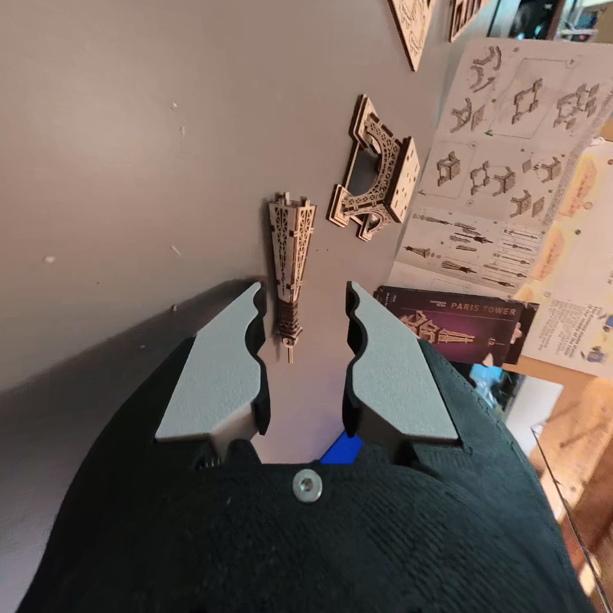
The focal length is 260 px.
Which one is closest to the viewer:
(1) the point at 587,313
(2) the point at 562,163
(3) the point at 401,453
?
(3) the point at 401,453

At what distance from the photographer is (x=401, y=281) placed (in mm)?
364

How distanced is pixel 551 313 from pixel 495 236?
150 millimetres

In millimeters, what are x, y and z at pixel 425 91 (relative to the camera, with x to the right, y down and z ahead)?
(122, -222, 265)

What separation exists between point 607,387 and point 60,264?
7096 millimetres

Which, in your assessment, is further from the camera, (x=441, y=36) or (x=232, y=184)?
(x=441, y=36)

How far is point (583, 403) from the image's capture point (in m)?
4.984

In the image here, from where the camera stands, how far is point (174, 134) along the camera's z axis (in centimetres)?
9.3

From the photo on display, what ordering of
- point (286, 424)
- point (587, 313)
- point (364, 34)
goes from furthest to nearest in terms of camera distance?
point (587, 313), point (286, 424), point (364, 34)

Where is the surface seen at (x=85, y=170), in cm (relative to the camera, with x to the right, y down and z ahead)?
(-6.6, -4.0, 7.7)

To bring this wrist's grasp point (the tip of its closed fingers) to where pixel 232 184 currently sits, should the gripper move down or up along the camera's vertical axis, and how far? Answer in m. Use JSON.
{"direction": "up", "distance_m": 0.042}

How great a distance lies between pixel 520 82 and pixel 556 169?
10.6 centimetres

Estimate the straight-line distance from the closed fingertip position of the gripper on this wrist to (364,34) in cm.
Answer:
15.8

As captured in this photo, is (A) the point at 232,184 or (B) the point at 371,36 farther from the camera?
(B) the point at 371,36

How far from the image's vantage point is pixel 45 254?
7.6 centimetres

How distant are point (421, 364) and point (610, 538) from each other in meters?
6.378

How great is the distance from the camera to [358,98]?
176mm

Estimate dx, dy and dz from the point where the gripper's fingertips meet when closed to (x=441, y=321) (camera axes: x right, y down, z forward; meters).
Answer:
(0.180, 0.034, 0.191)

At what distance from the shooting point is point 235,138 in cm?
11.2

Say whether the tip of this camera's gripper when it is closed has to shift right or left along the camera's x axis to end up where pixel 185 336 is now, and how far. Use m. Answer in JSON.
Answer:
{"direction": "left", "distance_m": 0.058}

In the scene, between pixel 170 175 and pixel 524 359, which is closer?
pixel 170 175

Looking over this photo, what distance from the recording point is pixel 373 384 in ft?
0.245

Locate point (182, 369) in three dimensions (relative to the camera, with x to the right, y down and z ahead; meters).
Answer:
(-0.038, 0.019, 0.079)

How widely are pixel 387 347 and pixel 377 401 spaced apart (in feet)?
0.076

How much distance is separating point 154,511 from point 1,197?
0.277ft

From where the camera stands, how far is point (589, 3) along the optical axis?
144.35 inches

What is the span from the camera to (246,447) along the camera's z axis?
0.059 m
